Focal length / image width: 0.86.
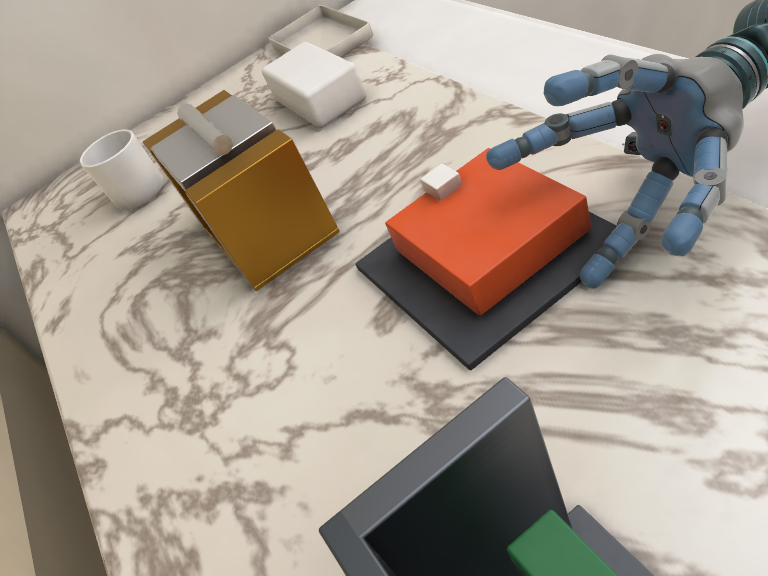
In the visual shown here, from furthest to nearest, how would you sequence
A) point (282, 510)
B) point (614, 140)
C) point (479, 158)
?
point (614, 140)
point (479, 158)
point (282, 510)

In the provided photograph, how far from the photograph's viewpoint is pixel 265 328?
70.5 cm

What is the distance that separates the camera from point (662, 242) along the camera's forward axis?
0.462m

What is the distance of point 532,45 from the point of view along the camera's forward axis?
3.096ft

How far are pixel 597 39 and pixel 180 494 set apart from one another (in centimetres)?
77.2

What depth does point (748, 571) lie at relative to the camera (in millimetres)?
407

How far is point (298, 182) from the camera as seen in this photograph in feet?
2.336

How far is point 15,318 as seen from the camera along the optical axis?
4.038ft

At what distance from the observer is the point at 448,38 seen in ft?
3.424

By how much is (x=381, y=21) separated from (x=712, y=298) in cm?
83.5

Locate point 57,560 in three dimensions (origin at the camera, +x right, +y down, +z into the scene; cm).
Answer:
(-40.9, 34.1, 83.0)

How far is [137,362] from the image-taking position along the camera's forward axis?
2.421ft

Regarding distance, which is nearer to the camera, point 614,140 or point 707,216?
point 707,216

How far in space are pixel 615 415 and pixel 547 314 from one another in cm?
11.8

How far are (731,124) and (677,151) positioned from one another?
5.3 centimetres

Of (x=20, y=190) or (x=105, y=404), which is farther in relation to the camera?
(x=20, y=190)

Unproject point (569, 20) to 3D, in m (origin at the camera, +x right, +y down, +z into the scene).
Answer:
(0.449, -0.647, 1.602)

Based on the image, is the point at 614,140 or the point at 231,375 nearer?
the point at 231,375

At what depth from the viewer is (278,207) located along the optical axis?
0.714m

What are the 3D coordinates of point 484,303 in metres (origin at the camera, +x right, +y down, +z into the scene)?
(0.090, 0.014, 0.592)

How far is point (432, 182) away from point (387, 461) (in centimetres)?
27.8

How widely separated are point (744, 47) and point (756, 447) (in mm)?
321

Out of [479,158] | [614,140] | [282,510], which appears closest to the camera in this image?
[282,510]
